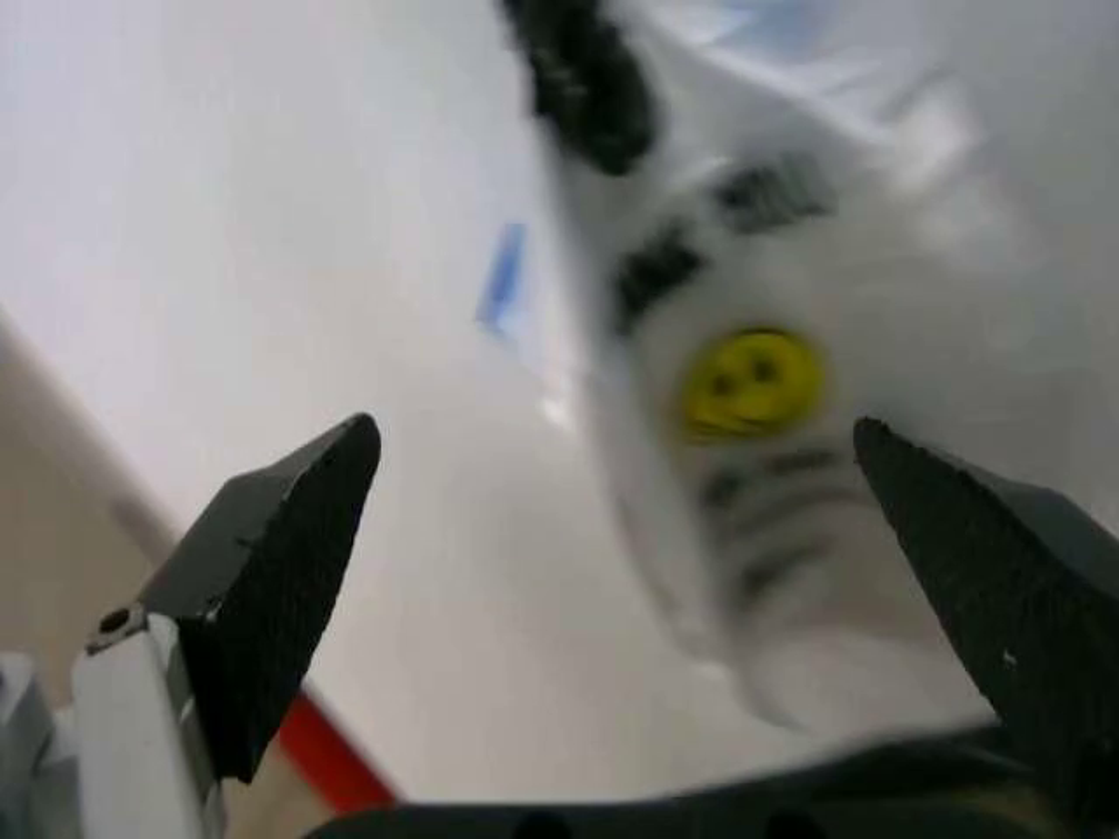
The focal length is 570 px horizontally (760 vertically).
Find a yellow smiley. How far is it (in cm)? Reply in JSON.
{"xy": [756, 385], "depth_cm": 37.9}
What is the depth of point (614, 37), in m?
0.336
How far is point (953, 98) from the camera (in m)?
0.313
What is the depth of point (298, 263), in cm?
53.5
